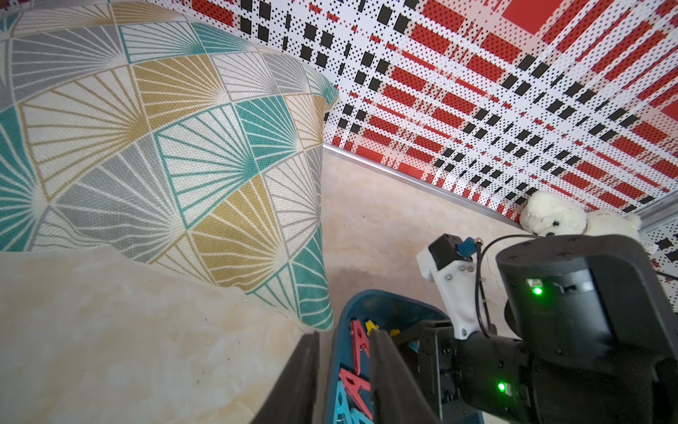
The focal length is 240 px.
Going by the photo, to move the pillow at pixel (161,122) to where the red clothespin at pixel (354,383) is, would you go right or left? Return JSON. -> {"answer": "right"}
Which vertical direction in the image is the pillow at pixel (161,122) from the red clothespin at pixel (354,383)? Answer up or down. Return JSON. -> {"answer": "up"}
